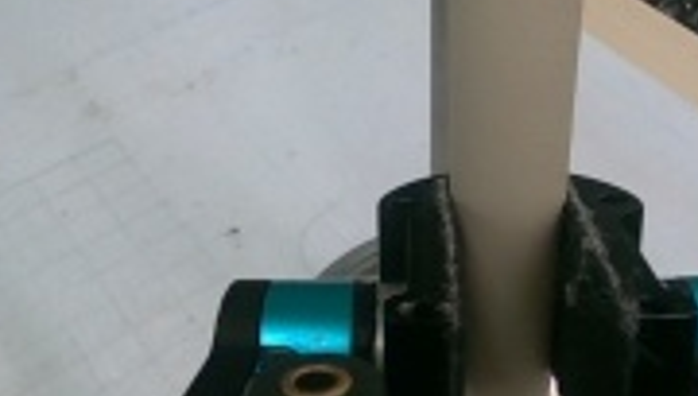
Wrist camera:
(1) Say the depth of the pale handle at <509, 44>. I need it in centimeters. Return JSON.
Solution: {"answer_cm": 9.0}
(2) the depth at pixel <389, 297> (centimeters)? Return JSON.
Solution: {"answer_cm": 8.3}
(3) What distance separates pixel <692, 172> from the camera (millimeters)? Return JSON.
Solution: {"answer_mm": 425}
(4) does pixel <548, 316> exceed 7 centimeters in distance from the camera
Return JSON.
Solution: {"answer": true}
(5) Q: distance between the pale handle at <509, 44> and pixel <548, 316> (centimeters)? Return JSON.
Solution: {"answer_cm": 3.6}
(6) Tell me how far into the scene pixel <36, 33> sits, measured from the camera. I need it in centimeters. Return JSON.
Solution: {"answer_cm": 53.9}
